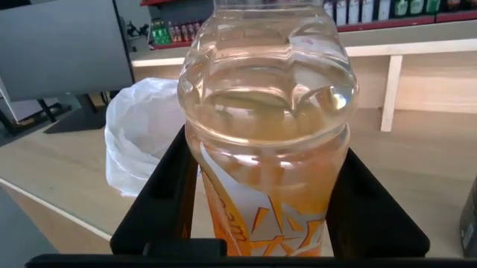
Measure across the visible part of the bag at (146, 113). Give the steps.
Actual size: about 25.5 cm
Edges: (106, 175), (168, 80)
Apparent size = sqrt((168 - 106)^2 + (175 - 80)^2) = 113 px
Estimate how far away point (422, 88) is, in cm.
50.9
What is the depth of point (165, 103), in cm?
64.3
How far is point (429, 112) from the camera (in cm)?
52.1
